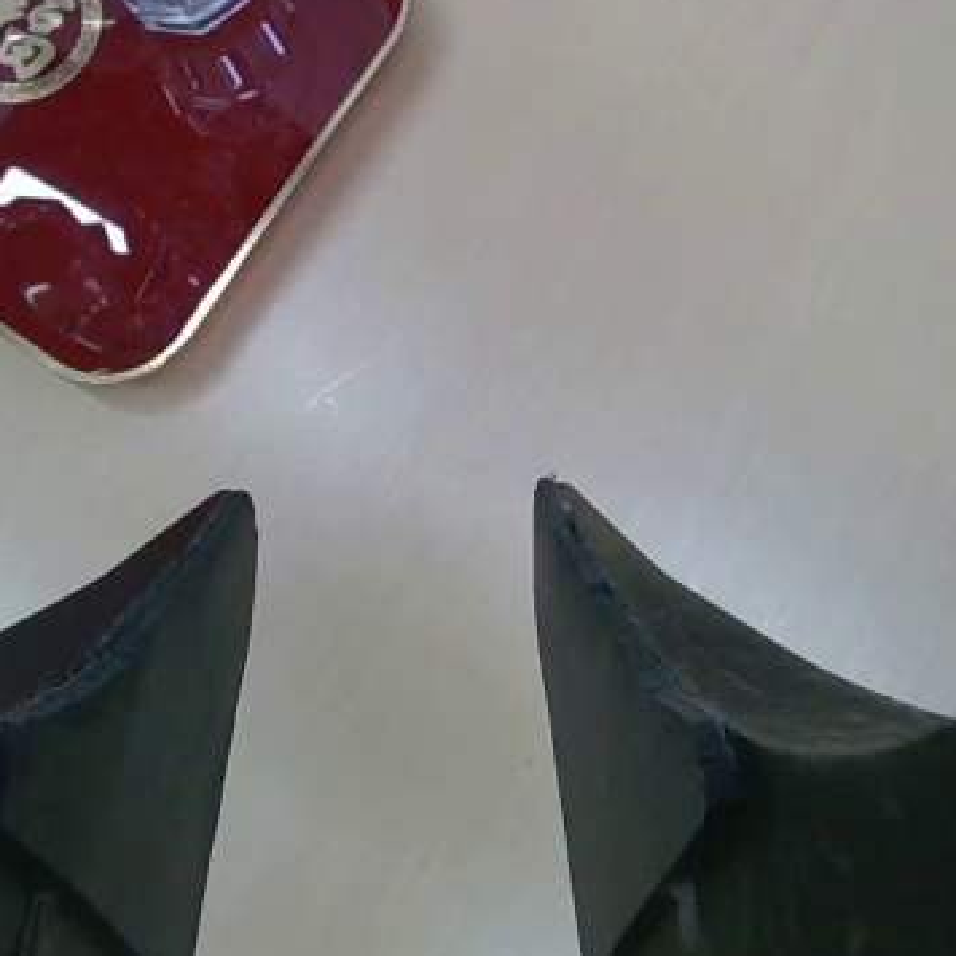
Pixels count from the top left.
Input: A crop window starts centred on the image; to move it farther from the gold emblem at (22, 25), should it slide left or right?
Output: right
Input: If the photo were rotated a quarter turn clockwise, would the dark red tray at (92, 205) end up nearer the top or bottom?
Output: top
